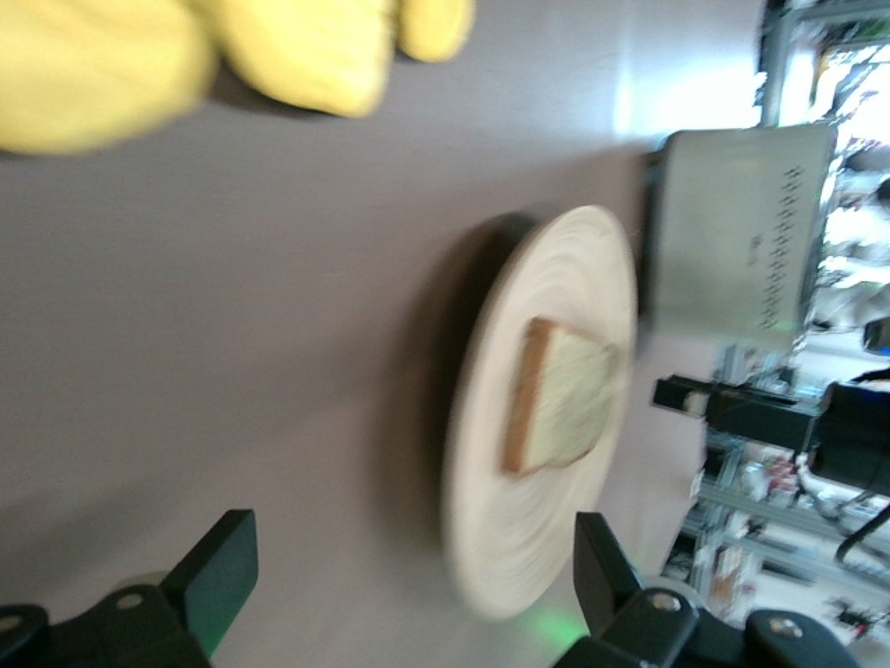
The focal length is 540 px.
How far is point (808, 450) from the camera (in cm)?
44.0
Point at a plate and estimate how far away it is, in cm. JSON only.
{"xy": [508, 525], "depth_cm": 41.0}
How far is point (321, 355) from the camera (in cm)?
24.7
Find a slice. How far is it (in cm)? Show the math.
Pixel: (563, 383)
Edge pixels: (548, 465), (577, 331)
Span in pixels = √((577 − 548)² + (465 − 331)²) = 137 px
Physical span ≈ 11.1 cm
Depth = focal length × physical span / span in pixels = 540 × 11.1 / 137 = 43.8 cm
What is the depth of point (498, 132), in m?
0.337
